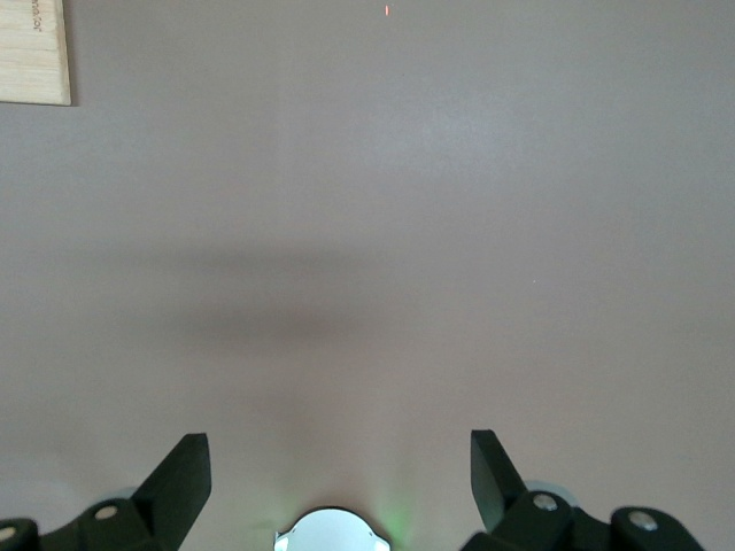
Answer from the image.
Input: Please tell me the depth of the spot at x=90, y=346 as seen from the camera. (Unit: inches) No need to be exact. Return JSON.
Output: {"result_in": 26}
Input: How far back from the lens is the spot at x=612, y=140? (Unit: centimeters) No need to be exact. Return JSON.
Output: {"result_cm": 59}
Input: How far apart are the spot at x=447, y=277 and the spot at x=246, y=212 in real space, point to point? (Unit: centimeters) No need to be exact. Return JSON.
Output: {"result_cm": 30}
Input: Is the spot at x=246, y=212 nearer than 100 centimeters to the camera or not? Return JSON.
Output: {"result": true}
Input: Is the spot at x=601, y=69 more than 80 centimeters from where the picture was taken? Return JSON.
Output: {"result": false}
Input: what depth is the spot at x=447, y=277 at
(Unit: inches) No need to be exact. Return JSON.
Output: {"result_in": 25}
